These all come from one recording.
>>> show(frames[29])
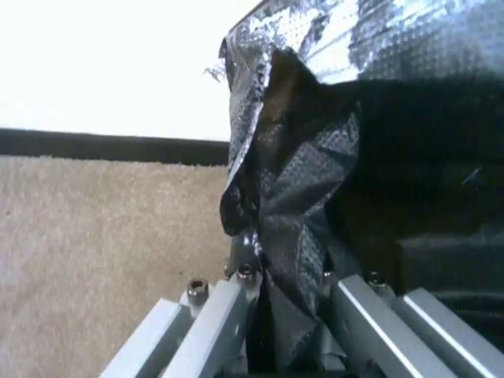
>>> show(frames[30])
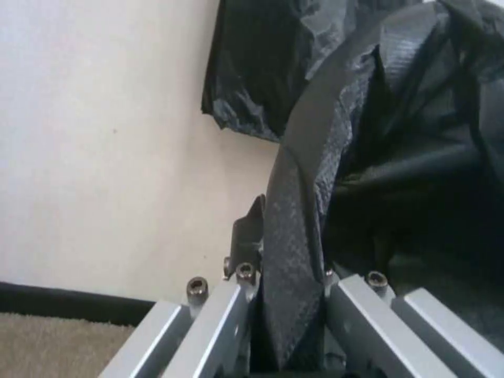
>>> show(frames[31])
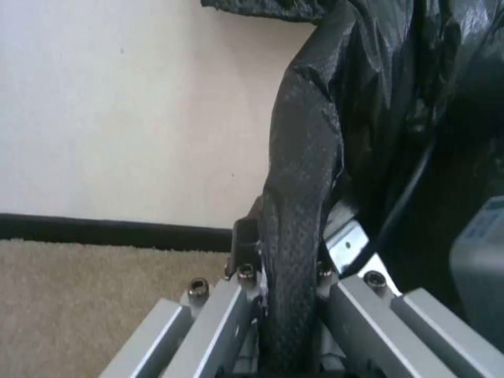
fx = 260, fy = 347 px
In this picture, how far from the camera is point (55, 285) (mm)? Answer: Approximately 500 mm
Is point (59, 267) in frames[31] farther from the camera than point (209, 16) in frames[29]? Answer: Yes
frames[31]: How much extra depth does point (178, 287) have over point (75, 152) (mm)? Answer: Approximately 76 mm
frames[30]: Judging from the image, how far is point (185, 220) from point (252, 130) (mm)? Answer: Approximately 209 mm
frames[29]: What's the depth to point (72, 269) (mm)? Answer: Approximately 452 mm
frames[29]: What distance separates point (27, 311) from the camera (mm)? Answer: Approximately 410 mm
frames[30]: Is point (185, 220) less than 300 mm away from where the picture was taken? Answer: No
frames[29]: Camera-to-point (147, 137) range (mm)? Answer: Approximately 544 mm
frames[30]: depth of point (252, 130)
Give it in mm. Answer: Approximately 366 mm
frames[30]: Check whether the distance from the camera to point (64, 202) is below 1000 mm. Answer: Yes
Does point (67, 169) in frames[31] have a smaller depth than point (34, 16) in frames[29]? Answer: No
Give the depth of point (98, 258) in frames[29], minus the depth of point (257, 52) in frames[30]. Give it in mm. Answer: 146 mm
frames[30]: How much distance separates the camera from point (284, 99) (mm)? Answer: Approximately 355 mm
